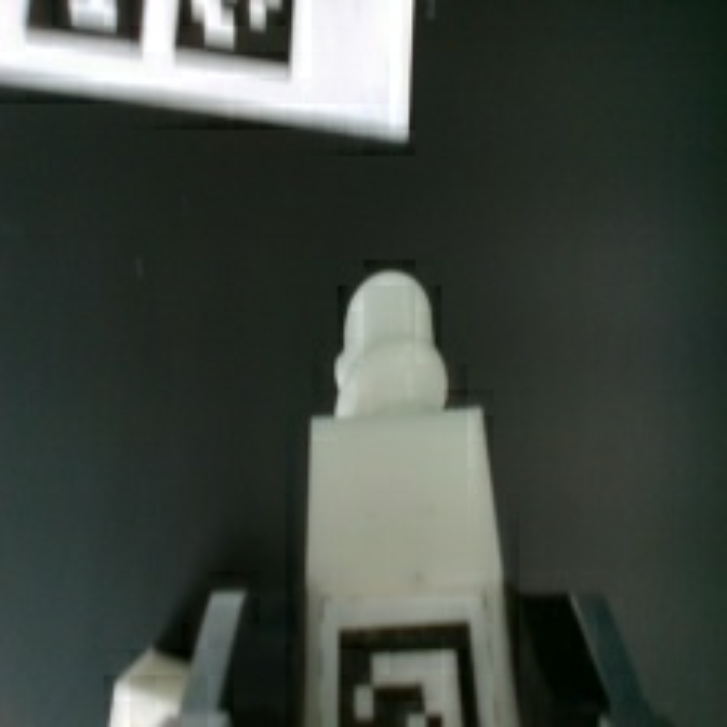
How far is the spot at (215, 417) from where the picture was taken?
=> 202 mm
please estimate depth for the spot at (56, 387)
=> 201 mm
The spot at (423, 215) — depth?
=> 215 mm
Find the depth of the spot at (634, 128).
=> 224 mm
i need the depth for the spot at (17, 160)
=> 210 mm
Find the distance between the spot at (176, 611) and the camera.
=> 194 mm
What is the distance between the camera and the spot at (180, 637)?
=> 193 mm
